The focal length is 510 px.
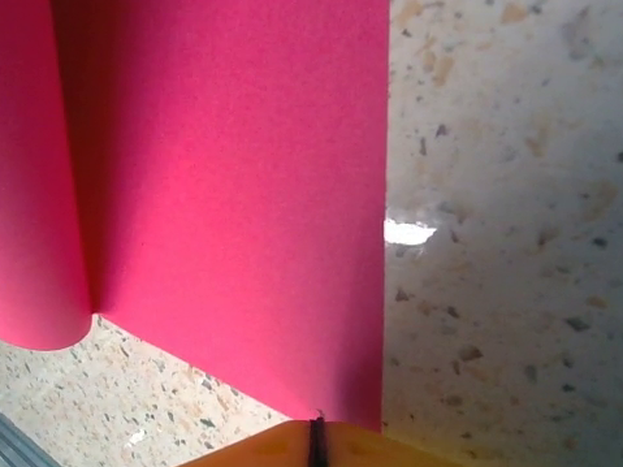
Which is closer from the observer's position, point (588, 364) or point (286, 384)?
point (588, 364)

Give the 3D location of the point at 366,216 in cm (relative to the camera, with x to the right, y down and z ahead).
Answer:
(0.8, -0.2, 7.4)

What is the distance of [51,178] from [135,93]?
0.027 meters

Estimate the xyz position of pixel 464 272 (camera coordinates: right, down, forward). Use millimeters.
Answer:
(20, 5, 68)

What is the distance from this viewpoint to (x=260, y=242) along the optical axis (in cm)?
9.0

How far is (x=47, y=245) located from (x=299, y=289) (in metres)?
0.064

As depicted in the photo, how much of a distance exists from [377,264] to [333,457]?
0.029 meters

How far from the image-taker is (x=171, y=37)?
0.085 meters

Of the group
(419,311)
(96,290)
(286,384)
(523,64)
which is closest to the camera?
(523,64)

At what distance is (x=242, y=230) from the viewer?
9.2 centimetres

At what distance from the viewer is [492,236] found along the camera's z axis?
63 millimetres

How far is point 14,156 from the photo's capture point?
95mm

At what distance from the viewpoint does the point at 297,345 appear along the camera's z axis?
9.5 centimetres

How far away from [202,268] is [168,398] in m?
0.054

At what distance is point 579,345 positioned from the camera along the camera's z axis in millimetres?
61

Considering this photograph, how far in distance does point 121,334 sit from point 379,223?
0.097 meters

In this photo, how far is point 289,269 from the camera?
8.8cm

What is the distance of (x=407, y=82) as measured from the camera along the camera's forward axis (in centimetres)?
6.3

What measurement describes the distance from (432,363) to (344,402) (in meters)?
0.024

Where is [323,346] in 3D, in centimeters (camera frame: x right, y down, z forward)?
(0.2, 2.0, 9.0)

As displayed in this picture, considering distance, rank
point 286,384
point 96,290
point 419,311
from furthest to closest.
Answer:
point 96,290 > point 286,384 > point 419,311

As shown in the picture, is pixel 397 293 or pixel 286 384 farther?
pixel 286 384

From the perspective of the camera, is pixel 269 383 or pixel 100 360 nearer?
pixel 269 383
